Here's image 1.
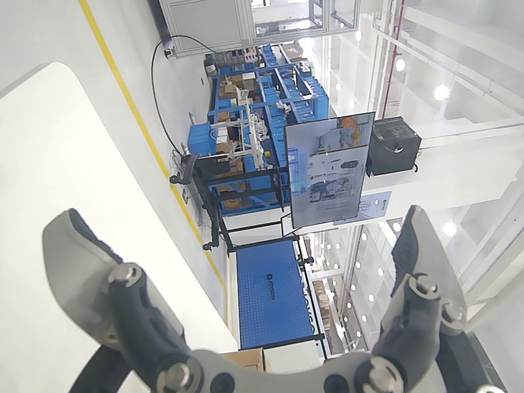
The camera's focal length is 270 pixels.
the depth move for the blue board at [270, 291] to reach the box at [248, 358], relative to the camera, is closer
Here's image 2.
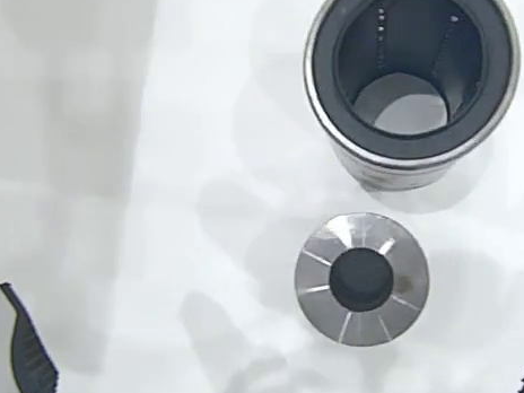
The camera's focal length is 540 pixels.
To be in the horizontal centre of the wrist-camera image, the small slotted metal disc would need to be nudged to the left.
